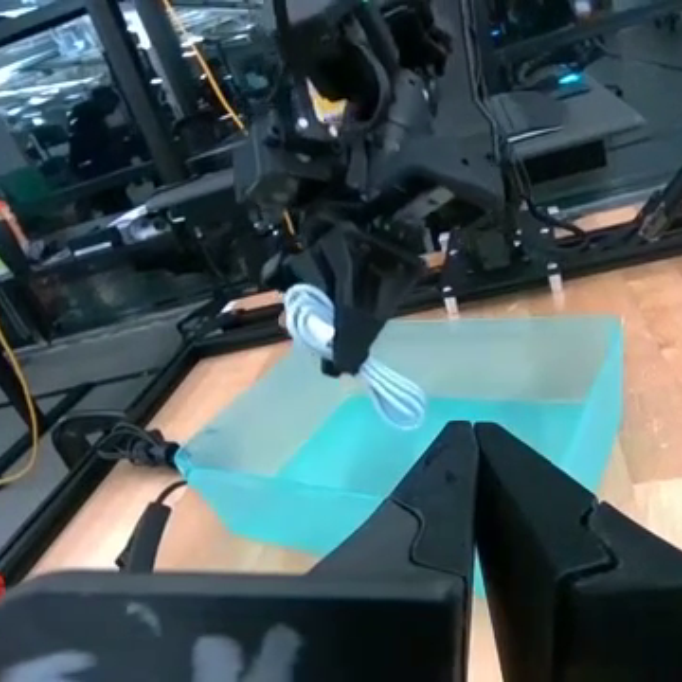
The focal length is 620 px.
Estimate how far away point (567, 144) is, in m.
0.889
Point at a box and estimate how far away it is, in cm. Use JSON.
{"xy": [296, 461], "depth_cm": 47.3}
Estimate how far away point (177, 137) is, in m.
1.024
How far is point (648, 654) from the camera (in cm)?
4.3
